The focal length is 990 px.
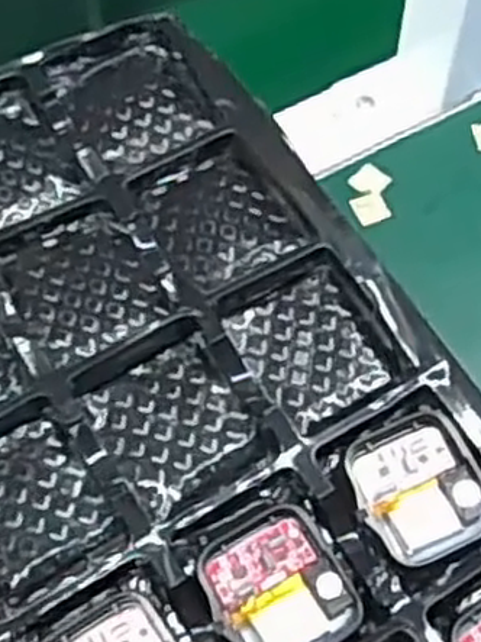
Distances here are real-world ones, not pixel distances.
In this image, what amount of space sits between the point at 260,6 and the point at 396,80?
0.12 meters

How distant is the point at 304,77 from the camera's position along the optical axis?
597 millimetres

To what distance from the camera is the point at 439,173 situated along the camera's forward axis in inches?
19.14

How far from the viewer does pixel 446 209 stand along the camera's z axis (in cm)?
47.7

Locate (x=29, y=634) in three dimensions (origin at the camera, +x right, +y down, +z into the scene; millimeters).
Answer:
(-59, 87, 272)

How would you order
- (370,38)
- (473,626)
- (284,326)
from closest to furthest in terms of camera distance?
(473,626) < (284,326) < (370,38)

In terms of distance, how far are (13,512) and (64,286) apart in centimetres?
7.7

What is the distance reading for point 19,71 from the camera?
0.36 meters

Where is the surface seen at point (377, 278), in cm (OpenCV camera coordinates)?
(4.3, -1.3, 31.5)

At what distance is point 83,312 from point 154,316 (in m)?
0.02

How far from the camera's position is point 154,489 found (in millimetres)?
289

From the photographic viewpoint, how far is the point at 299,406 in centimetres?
30.1

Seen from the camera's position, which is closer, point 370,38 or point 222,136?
point 222,136

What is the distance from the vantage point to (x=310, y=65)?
59.3cm

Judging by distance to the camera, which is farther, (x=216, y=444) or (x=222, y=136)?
(x=222, y=136)

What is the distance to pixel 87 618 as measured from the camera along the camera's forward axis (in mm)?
269

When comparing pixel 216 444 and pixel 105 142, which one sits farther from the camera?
pixel 105 142

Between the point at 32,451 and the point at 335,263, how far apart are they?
111mm

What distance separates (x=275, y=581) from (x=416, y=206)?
25.2 centimetres

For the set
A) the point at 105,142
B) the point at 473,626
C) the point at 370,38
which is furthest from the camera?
the point at 370,38

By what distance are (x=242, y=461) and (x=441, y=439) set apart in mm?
60

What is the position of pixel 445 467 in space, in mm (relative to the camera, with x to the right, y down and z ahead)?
(61, 44, 291)

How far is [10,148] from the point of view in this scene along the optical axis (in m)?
0.35
